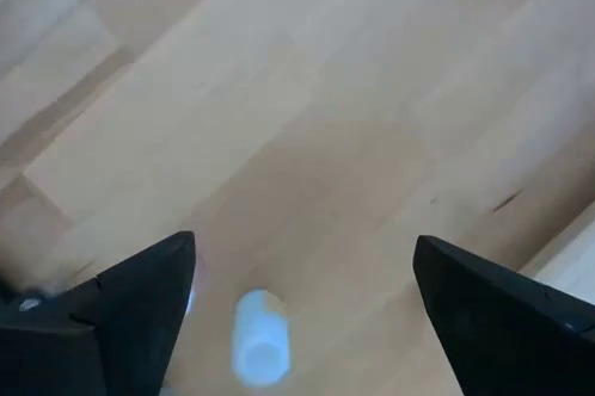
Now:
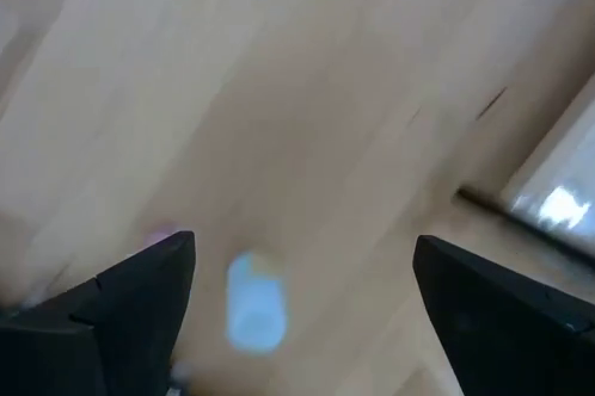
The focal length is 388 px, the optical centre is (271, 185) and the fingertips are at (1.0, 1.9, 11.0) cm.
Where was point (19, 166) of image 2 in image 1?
[77, 164]
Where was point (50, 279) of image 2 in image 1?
[70, 274]
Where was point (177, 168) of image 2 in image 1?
[214, 200]
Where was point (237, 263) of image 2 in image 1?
[249, 295]
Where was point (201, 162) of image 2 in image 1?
[237, 200]
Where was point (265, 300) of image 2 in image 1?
[275, 336]
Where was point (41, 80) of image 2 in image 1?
[122, 94]
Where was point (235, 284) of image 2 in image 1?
[246, 316]
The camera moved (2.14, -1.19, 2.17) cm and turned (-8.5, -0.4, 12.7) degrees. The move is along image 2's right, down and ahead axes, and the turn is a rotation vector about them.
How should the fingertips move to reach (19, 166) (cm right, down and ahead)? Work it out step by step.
In image 1: (77, 164)
Lens distortion: small
With the camera's turn undone = (77, 164) rotated by (8.5, 0.4, -12.7) degrees = (72, 150)
Shift in x = 72 - 19 = 53 px
Pixels from centre = 72 - 271 = -199 px
Depth = (focal length × move right - pixels from centre × move ahead) / shift = (388 × 2.14 - (-199) × 2.17) / 53 = (830.32 - (-431.83)) / 53 = 1262.15 / 53 = 23.8 cm
Right of the camera = (x - centre x) × depth / focal length = (19 - 271) × 23.8 / 388 = -15.5 cm
Down from the camera = (y - centre y) × depth / focal length = (166 - 185) × 23.8 / 388 = -1.2 cm
Offset = (right, down, depth) - fingertips = (-15.5, -1.2, 23.8) - (1.0, 1.9, 11.0) = (-16.5, -3.1, 12.8) cm
Is that point where the fingertips would close? no
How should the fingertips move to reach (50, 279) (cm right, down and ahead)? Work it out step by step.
In image 1: (70, 274)
Lens distortion: small
With the camera's turn undone = (70, 274) rotated by (8.5, 0.4, -12.7) degrees = (97, 255)
Shift in x = 97 - 50 = 47 px
Pixels from centre = 97 - 271 = -174 px
Depth = (focal length × move right - pixels from centre × move ahead) / shift = (388 × 2.14 - (-174) × 2.17) / 47 = (830.32 - (-377.58)) / 47 = 1207.9 / 47 = 25.7 cm
Right of the camera ≈ -14.8 cm
Down from the camera ≈ 6.3 cm
Offset = (right, down, depth) - fingertips = (-14.8, 6.3, 25.7) - (1.0, 1.9, 11.0) = (-15.8, 4.4, 14.7) cm
Is that point where the fingertips would close? no
